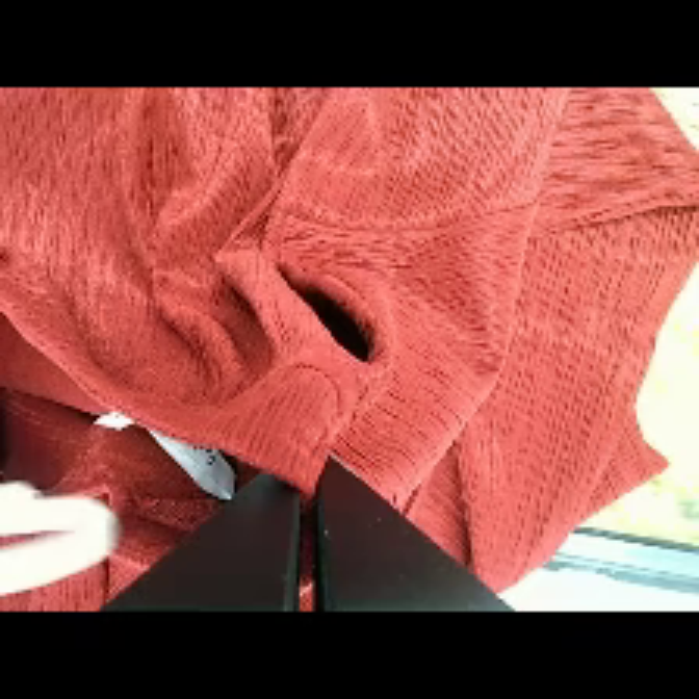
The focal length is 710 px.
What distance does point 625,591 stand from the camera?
0.376m

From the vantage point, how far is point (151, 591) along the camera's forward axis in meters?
0.138

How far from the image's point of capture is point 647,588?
1.224 feet

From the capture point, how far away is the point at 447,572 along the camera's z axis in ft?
0.486
